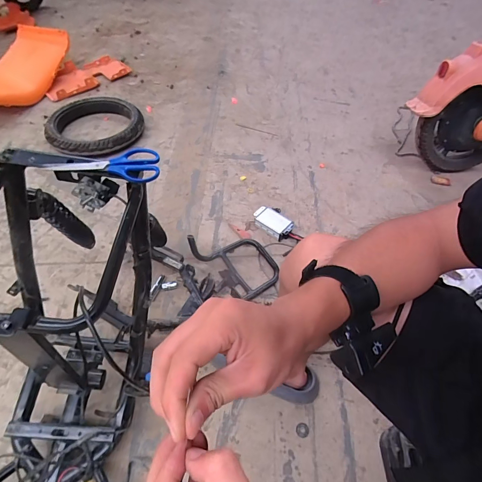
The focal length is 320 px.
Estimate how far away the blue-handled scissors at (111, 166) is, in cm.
48.6
